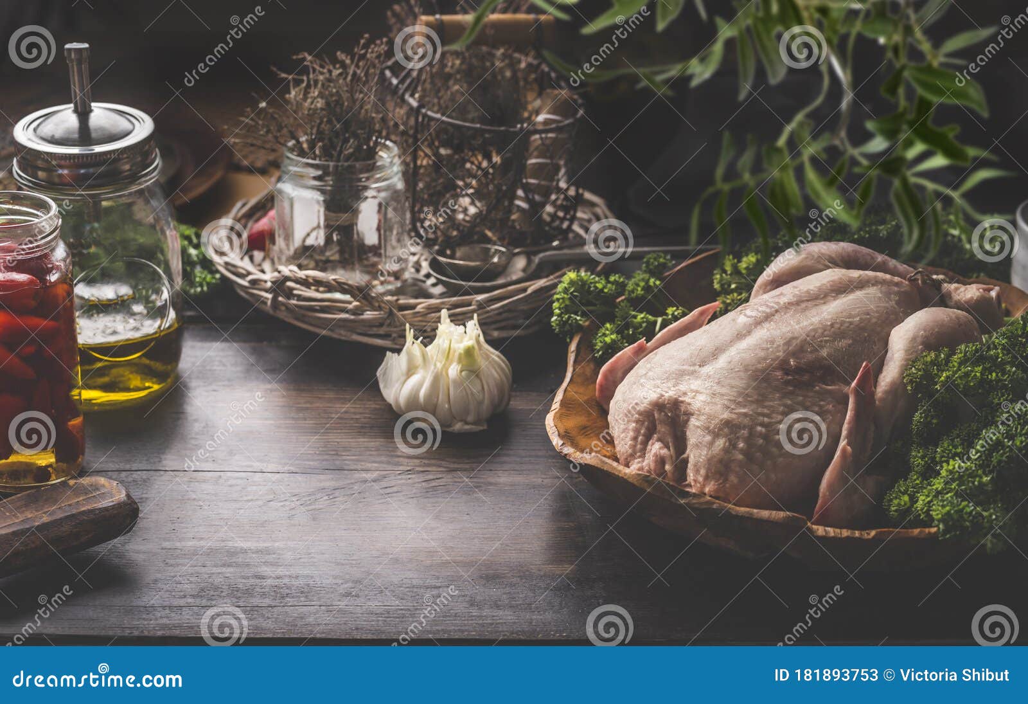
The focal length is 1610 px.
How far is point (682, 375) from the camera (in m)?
0.721
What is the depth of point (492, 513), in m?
0.756
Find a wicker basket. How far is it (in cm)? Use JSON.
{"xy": [378, 308], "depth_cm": 84.0}
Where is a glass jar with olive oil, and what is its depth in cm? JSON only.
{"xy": [109, 238], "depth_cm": 80.1}
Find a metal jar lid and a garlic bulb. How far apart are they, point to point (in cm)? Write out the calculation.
Metal jar lid: at (85, 140), depth ≈ 76.5 cm
Garlic bulb: at (448, 377), depth ≈ 80.8 cm
Difference across the image ≈ 20.5 cm
Depth difference = 80.8 − 76.5 = 4.3 cm
Distance = √(difference across the image² + depth difference²) = √(20.5² + 4.3²) = 20.9 cm
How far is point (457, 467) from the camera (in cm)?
78.7
